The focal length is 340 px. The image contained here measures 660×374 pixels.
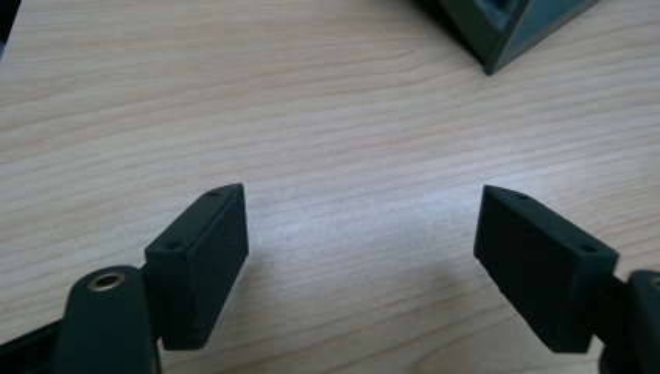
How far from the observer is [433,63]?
0.163 meters

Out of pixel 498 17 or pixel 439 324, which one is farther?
pixel 498 17

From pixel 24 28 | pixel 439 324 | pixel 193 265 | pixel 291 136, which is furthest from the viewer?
pixel 24 28

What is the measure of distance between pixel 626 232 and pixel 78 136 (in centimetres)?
21.1

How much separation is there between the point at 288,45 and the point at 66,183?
11.0cm

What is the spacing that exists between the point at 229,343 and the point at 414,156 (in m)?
0.094

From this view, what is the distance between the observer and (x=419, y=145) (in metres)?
0.138

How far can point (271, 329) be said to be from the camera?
0.336 ft

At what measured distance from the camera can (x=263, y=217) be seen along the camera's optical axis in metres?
0.120

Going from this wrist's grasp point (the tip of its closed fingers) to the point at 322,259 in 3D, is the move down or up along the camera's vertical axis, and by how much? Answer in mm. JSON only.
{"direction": "down", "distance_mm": 18}

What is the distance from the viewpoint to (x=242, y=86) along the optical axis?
150 mm

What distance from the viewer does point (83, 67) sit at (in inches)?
5.94

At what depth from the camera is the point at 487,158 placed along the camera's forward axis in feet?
0.448

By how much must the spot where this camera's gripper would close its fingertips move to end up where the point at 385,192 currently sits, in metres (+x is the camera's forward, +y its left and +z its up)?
(0.015, -0.011, 0.004)

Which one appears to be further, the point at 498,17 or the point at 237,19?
the point at 237,19

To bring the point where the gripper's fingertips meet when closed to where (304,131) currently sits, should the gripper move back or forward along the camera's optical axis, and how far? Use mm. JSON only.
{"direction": "forward", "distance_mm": 27}

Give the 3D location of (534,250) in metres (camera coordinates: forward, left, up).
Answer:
(0.073, -0.045, -0.014)

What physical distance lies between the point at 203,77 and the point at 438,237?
12.1 cm

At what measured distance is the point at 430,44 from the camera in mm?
169

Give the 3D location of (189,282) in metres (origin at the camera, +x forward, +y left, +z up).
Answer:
(0.063, 0.026, -0.018)

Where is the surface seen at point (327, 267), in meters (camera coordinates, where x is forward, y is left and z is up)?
(0.113, 0.000, -0.027)

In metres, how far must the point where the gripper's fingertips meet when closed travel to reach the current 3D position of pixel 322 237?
0.017

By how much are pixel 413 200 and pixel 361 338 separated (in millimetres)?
52

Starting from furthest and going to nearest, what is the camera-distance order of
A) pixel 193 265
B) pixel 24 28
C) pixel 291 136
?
pixel 24 28 → pixel 291 136 → pixel 193 265

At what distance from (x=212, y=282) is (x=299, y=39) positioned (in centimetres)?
13.3

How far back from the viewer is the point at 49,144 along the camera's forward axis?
0.428 ft
